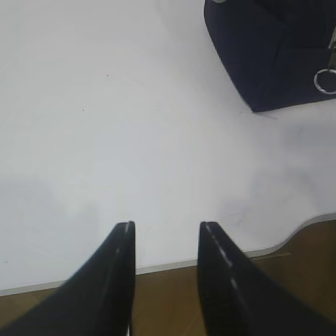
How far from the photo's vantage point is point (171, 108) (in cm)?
43.4

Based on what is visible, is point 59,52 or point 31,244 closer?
point 31,244

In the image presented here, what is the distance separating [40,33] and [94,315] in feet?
1.922

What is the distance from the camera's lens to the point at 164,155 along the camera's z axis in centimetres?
39.0

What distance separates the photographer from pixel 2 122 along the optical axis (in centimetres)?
44.3

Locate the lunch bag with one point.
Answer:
(287, 48)

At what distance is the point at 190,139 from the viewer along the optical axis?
1.316 feet

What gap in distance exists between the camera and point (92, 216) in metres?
0.351

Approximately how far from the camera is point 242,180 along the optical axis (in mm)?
362

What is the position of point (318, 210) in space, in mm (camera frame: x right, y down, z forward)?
(144, 41, 335)

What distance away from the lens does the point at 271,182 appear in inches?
14.09

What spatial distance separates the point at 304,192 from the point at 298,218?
0.031m

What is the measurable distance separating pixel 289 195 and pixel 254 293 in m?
0.290

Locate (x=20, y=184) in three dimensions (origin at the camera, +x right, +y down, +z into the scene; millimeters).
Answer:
(-165, 19, 382)

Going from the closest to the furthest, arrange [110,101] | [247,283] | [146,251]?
[247,283] → [146,251] → [110,101]

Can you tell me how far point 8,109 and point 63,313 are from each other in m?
0.448

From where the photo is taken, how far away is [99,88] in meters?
0.467

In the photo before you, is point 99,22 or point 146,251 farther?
point 99,22
